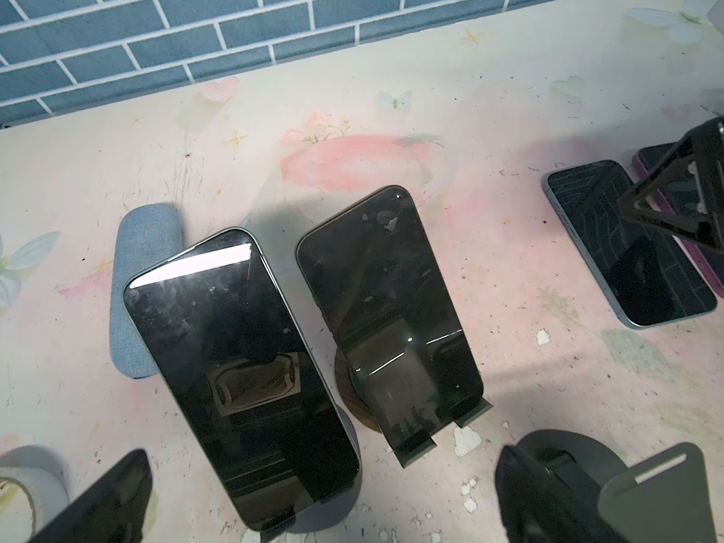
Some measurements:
> Copying the photo's arrangement of the dark phone at [656, 291] and the tape roll at [3, 507] onto a shelf, which side would the dark phone at [656, 291] occupy, right or left?
(1) left (2) right
2
> With left and right reversed by mistake, which of the tape roll at [3, 507] or the dark phone at [656, 291] would be picked as 'the one on the left'?
(1) the dark phone (2) the tape roll
1
> To drag a selection box from the center of the tape roll at [3, 507] to the center of the dark phone at [656, 291] in top-origin pixel coordinates, would the y displacement be negative or positive?
(1) negative (2) positive
1
> If this picture were rotated 90 degrees counterclockwise, which of the tape roll at [3, 507] or the dark phone at [656, 291] would be further left?
(1) the dark phone (2) the tape roll
1
